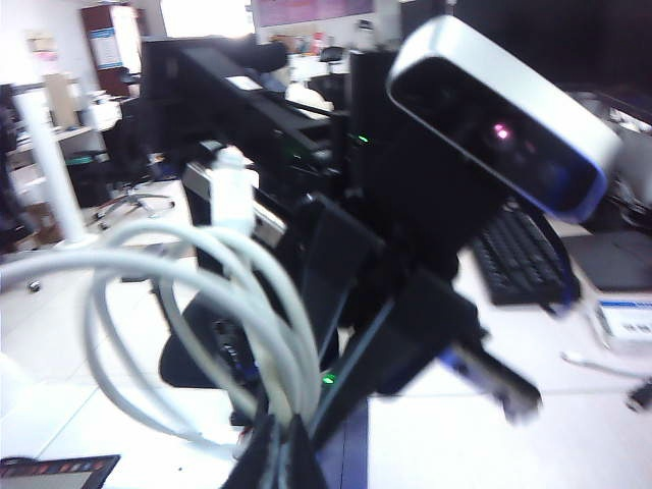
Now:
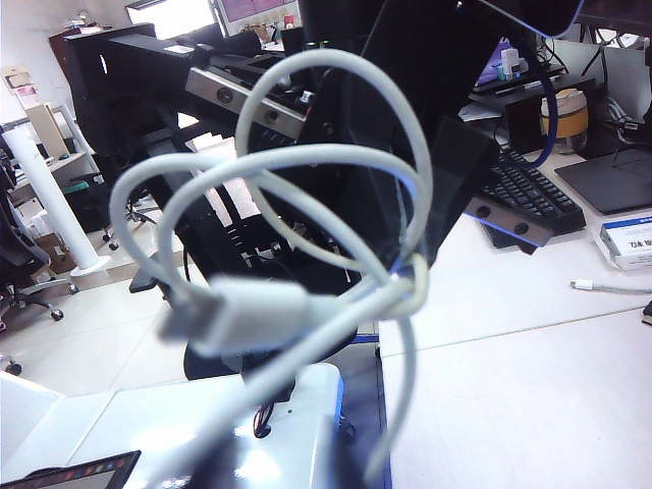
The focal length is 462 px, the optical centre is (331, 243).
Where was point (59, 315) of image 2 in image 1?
[37, 287]
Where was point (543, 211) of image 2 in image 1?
[543, 277]
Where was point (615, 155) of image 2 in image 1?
[619, 234]
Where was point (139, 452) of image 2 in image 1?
[118, 457]
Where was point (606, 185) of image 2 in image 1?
[606, 262]
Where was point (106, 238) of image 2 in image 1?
[98, 217]
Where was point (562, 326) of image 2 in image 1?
[550, 397]
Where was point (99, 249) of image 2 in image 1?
[89, 225]
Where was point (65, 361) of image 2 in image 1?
[35, 334]
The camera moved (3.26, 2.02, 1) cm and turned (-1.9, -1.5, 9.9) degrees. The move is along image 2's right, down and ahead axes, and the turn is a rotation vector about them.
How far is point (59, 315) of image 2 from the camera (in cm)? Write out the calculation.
Same point in image 1: (37, 287)
Lens distortion: small
Without the rotation = (37, 287) rotated by (1.9, 1.5, -9.9) degrees = (65, 319)
Parallax in x = 65 - 59 = 6 px, too small to triangulate
Estimated depth: about 303.3 cm
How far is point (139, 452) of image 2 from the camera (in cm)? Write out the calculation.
Same point in image 1: (118, 457)
Lens distortion: small
Without the rotation = (118, 457) rotated by (1.9, 1.5, -9.9) degrees = (173, 468)
Parallax in x = 173 - 139 = 34 px
Pixels from centre = 173 - 331 = -158 px
Depth = (focal length * move right - pixels from centre * move ahead) / parallax = (462 * 3.26 - (-158) * 1) / 34 = (1506.12 - (-158)) / 34 = 1664.12 / 34 = 48.9 cm
